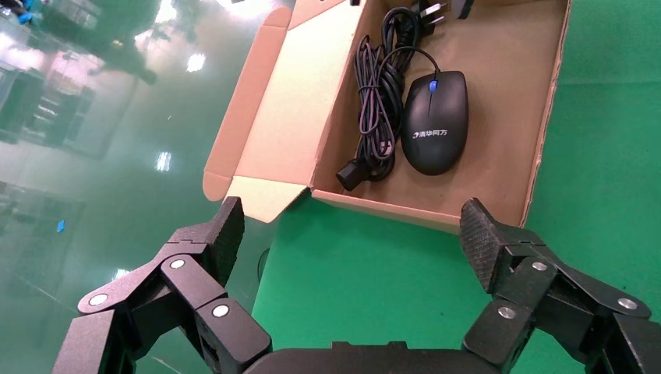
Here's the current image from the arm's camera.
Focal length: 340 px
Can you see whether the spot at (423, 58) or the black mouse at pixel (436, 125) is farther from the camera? The spot at (423, 58) is the farther one.
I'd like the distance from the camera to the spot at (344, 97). Its depth is about 34.4 centimetres.
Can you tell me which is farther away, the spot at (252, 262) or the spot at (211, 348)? It would be the spot at (252, 262).
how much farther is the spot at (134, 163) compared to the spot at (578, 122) Just about 34.4 centimetres.
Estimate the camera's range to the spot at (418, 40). I'd estimate 35.5 centimetres.
